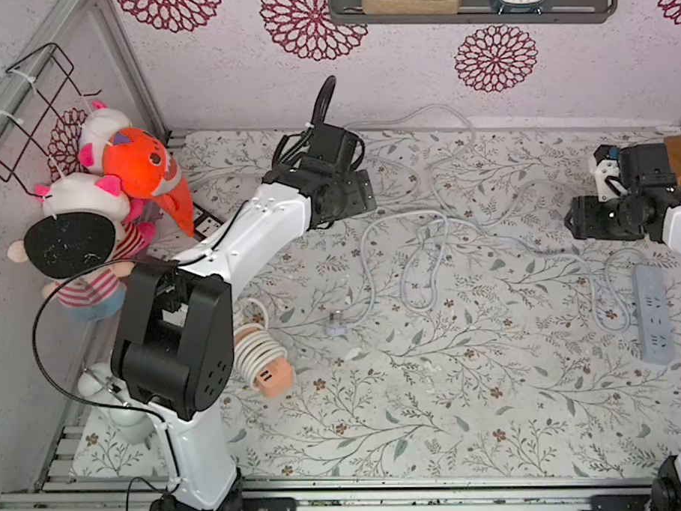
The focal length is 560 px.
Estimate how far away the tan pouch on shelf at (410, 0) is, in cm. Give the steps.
True size: about 16.4 cm
Edge pixels: (360, 0), (461, 0)
Size in the image = 461 - 360 = 101 px
Distance = focal length * true size / size in the image = 560 * 16.4 / 101 = 90.9 cm
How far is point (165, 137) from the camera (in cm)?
126.1
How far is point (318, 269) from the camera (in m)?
1.019
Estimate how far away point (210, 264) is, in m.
0.527
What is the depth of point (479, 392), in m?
0.878
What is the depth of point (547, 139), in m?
1.234
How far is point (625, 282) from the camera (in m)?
0.998
